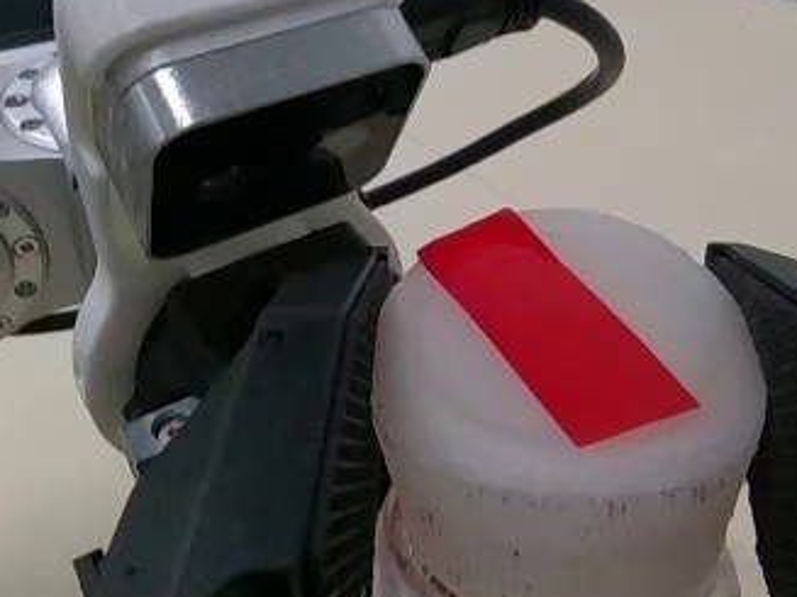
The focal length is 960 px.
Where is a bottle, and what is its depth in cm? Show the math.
Position in the image: (569, 398)
Edge pixels: (394, 489), (737, 495)
Span in pixels = √((737 − 394)² + (495 − 489)²) = 343 px
True span ≈ 2.9 cm
Depth = focal length × true span ÷ span in pixels = 960 × 2.9 ÷ 343 = 8.1 cm
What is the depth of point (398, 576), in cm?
9.4
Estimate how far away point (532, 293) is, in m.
0.089
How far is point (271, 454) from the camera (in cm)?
6.5
